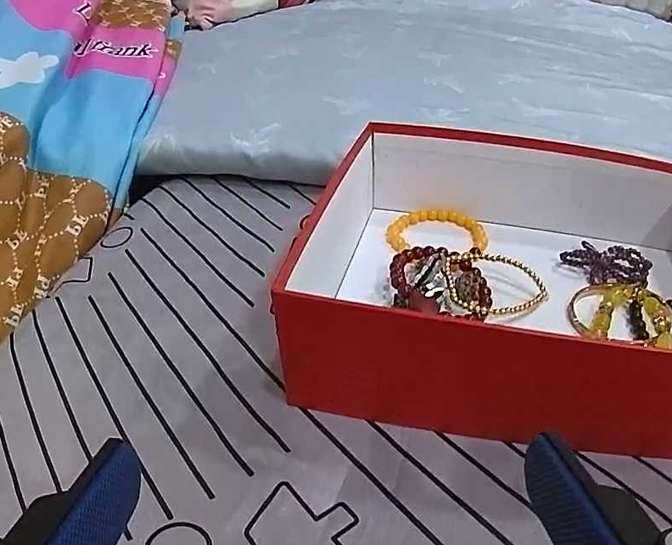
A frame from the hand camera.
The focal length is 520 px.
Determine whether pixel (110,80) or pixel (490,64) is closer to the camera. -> Pixel (110,80)
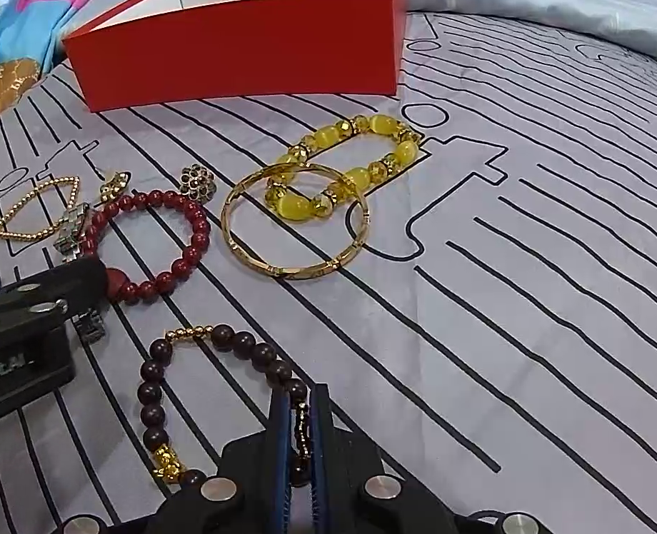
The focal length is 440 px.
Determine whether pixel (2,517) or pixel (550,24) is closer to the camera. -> Pixel (2,517)
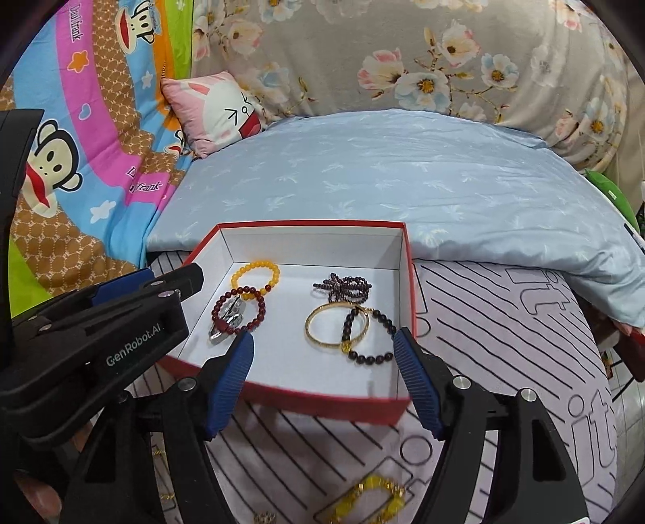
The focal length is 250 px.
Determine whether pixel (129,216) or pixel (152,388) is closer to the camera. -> Pixel (152,388)
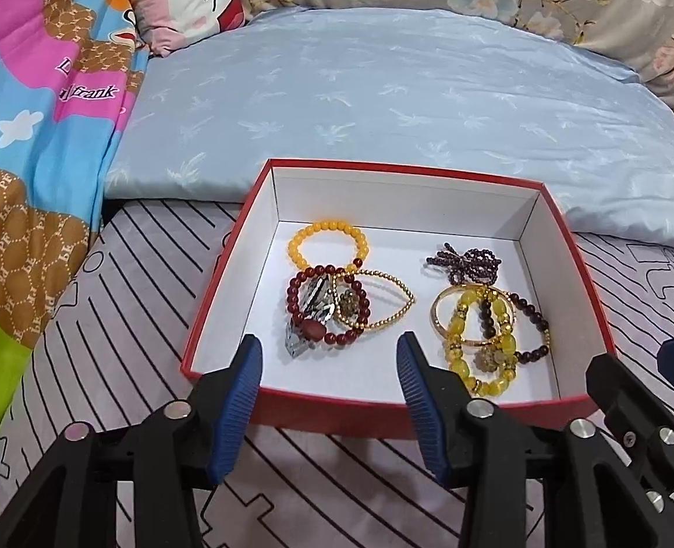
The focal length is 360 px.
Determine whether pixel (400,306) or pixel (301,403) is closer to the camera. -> Pixel (301,403)
